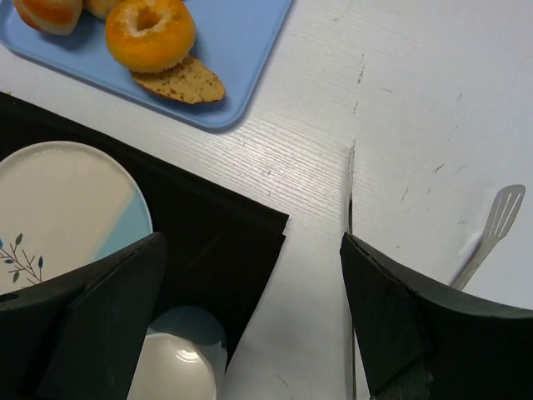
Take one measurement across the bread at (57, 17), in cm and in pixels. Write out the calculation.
Physical size ≈ 5.9 cm
Edges: (20, 17), (79, 17)
Size in pixels = 79 - 20 = 59 px
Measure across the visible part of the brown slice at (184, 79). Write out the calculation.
Physical size ≈ 7.8 cm
Edges: (139, 84), (217, 77)
Size in pixels = √((217 - 139)² + (84 - 77)²) = 78 px
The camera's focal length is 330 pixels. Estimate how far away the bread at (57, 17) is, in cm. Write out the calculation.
Distance = focal length × physical size / size in pixels = 330 × 5.9 / 59 = 33.0 cm
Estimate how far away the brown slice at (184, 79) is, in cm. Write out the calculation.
Distance = focal length × physical size / size in pixels = 330 × 7.8 / 78 = 33.0 cm
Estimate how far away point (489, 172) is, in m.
0.334
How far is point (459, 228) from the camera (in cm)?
33.2
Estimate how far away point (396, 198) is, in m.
0.337
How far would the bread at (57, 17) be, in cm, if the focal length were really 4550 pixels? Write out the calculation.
Distance = focal length × physical size / size in pixels = 4550 × 5.9 / 59 = 455.0 cm
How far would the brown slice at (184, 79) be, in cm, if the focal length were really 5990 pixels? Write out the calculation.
Distance = focal length × physical size / size in pixels = 5990 × 7.8 / 78 = 599.0 cm
